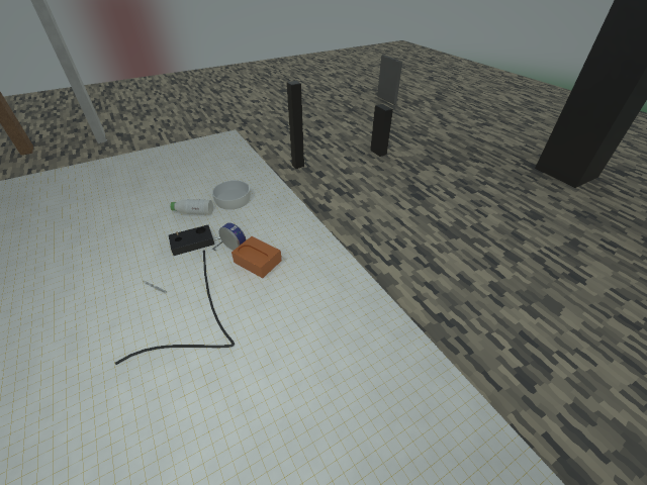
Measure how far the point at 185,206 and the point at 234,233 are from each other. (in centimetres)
28
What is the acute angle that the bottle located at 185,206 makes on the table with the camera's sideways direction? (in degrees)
2
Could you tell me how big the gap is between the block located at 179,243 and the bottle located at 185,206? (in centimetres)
7
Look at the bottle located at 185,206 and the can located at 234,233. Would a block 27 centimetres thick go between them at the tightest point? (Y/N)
N
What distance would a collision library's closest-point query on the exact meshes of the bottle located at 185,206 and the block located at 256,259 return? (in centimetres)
23
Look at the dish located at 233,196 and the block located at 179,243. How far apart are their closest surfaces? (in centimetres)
12
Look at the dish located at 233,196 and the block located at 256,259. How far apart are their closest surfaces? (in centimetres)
21
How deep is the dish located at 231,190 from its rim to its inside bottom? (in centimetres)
4
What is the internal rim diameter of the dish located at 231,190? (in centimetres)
13
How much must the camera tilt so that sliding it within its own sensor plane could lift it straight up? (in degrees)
42
